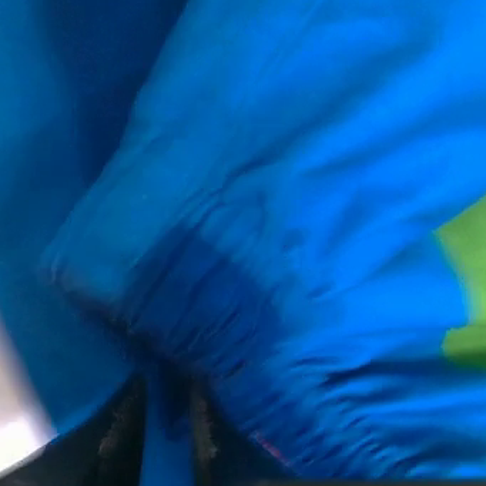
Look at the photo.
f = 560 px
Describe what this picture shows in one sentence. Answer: It is a blurry close-up of wrinkled blue cloth with a gathered edge, part of a green patch at the right, and dark shapes that may be gripper tips at the bottom.
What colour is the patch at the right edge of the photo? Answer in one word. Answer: Green
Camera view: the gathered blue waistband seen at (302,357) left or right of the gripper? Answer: It's right for the gathered blue waistband seen at (302,357).
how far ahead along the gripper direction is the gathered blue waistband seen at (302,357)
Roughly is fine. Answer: The gathered blue waistband seen at (302,357): 0.02 m.
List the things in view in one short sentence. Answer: Gathered blue fabric with a green patch, dark shapes along the bottom edge, and a pale, blurry area at the lower left.
